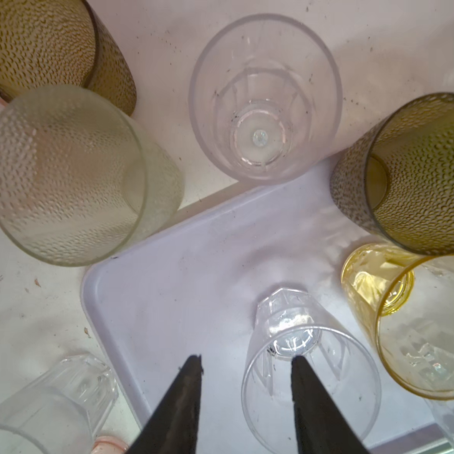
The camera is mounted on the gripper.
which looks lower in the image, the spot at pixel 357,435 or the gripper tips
the spot at pixel 357,435

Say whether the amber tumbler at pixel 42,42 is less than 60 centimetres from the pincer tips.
yep

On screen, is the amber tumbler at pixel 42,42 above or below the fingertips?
above

